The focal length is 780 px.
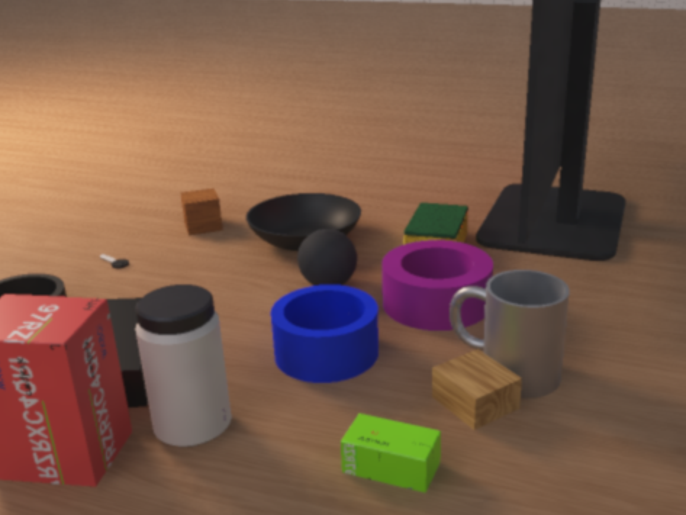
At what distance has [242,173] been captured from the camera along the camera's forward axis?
1.234 metres

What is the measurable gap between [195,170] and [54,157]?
27.1cm

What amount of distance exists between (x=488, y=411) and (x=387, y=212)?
47.6 centimetres

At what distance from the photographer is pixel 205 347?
591 mm

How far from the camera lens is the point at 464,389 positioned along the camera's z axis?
626 mm

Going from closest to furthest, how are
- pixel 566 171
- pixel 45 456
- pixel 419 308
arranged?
pixel 45 456
pixel 419 308
pixel 566 171

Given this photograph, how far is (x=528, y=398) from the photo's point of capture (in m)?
0.661

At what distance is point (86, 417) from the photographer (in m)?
0.569

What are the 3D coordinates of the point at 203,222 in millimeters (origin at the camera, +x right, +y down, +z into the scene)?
(-180, -45, 1014)

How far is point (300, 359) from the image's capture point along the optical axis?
2.270 ft

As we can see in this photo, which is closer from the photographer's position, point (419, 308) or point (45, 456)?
point (45, 456)

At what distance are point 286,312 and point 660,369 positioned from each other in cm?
34.8

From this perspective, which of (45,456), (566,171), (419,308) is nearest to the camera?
(45,456)

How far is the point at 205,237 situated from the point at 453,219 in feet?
1.051

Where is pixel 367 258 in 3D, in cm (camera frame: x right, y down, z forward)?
(3.0, 0.2, 92.9)

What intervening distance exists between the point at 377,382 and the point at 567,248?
1.119 ft

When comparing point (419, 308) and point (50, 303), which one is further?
point (419, 308)

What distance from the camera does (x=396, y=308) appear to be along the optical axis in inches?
30.85

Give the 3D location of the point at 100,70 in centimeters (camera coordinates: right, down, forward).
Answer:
(-61.8, -47.8, 201.6)

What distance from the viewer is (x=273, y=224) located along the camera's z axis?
100.7 cm

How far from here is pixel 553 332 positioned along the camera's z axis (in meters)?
0.638

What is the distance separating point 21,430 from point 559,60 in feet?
2.044
